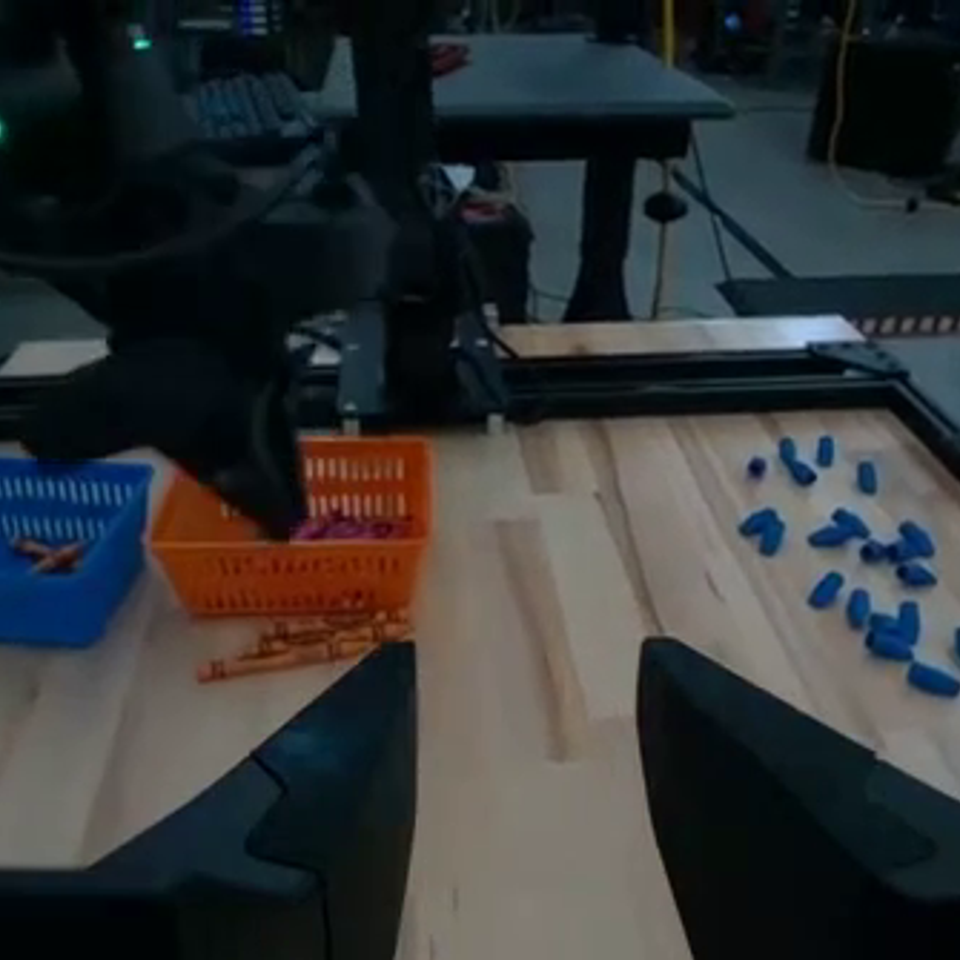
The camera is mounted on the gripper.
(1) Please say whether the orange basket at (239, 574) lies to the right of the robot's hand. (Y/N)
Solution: N
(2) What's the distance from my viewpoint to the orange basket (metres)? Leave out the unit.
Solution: 0.500
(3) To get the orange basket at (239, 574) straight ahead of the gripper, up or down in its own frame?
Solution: down
